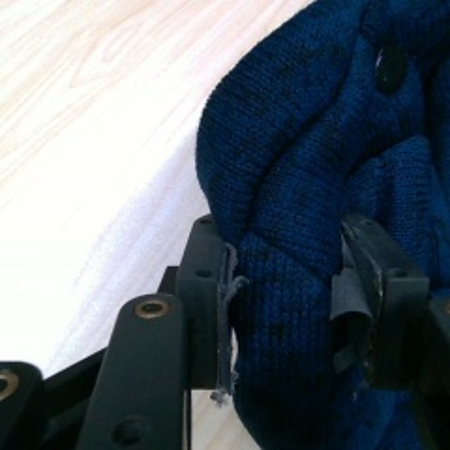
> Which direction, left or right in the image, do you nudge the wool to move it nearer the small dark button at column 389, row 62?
Right.
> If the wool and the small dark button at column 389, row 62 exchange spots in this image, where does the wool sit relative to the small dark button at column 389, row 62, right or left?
Right.
